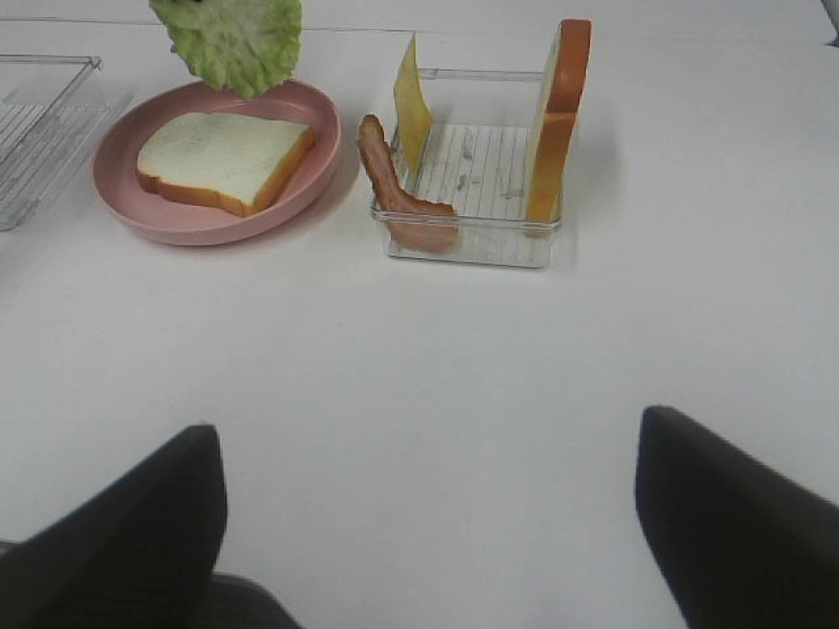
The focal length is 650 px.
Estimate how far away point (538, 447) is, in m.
0.384
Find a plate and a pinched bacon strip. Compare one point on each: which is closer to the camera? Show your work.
Plate: pixel (164, 222), depth ≈ 52.1 cm
Pinched bacon strip: pixel (433, 239), depth ≈ 46.6 cm
Comparison: 46.6 < 52.1
Closer to the camera: pinched bacon strip
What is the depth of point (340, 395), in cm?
41.5
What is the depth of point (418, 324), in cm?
44.8
